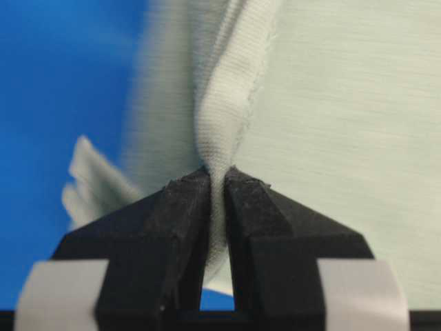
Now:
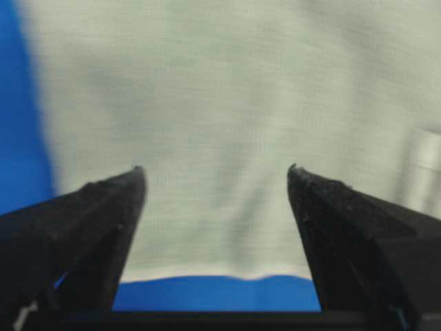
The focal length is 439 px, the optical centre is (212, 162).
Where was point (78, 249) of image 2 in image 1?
on the gripper
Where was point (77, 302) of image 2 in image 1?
on the gripper
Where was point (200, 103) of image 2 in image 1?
out of view
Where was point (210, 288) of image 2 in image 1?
out of view
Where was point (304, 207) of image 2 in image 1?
on the gripper
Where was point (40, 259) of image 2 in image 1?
on the gripper
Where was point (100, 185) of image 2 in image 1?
on the gripper
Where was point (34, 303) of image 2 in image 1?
on the gripper
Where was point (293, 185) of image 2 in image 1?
on the gripper
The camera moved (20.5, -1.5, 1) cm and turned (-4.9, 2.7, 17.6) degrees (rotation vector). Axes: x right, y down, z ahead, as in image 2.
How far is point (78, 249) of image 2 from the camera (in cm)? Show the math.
Same point in image 1: it moves with the camera, so can't triangulate
Depth by eye ≈ 10.6 cm
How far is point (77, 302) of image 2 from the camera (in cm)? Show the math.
Same point in image 1: it moves with the camera, so can't triangulate
Depth by eye ≈ 12.4 cm
